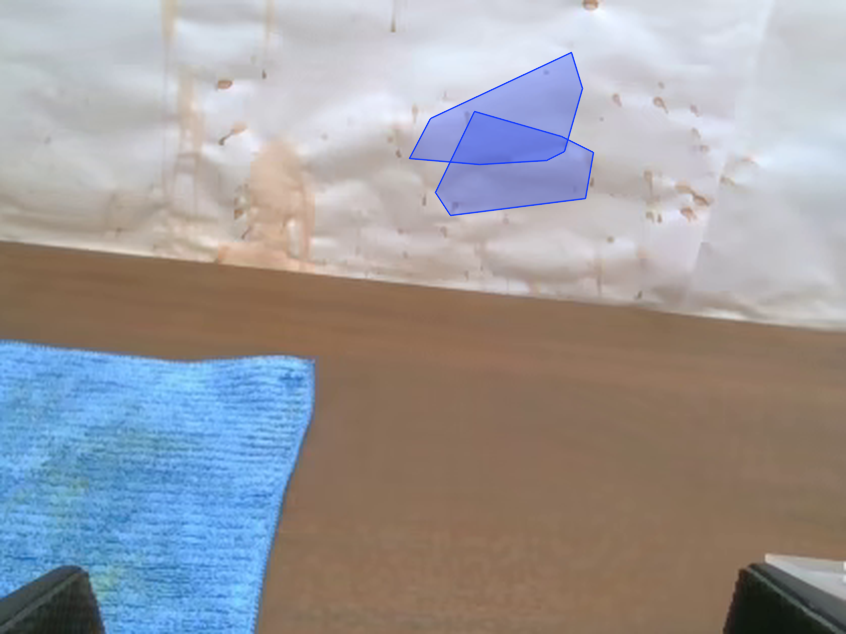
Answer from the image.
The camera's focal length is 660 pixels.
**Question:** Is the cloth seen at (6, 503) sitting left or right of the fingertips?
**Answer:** left

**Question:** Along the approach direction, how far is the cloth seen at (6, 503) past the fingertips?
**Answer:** about 6.9 inches

